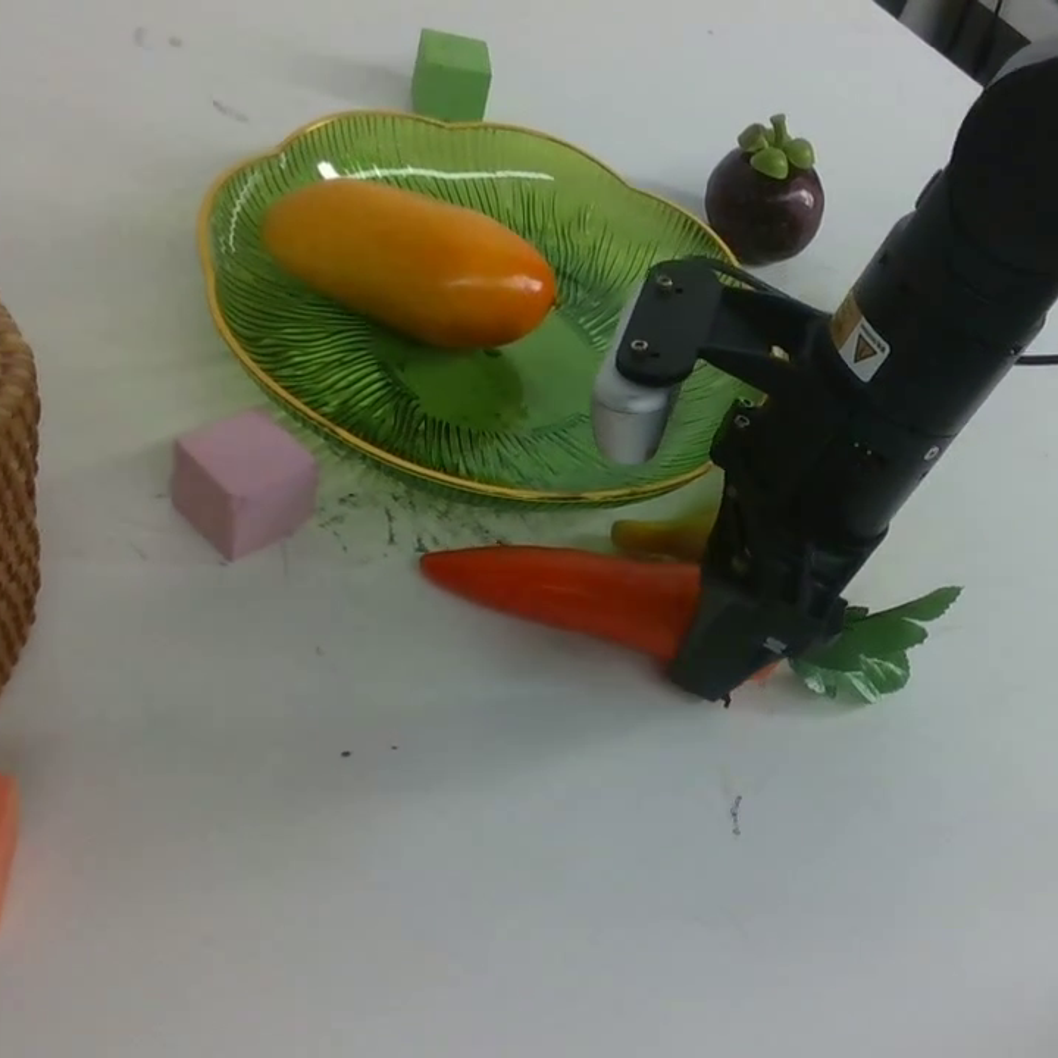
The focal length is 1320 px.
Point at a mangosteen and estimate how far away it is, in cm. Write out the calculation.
Pixel: (766, 197)
Endpoints: (729, 153), (811, 240)
Size in the image = √((811 − 729)² + (240 − 153)²) = 120 px
True size ≈ 6.2 cm
Depth = focal length × true size / size in the image = 1320 × 6.2 / 120 = 68.2 cm
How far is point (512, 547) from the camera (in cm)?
50.8
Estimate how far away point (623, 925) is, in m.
0.45
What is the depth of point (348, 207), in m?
0.55
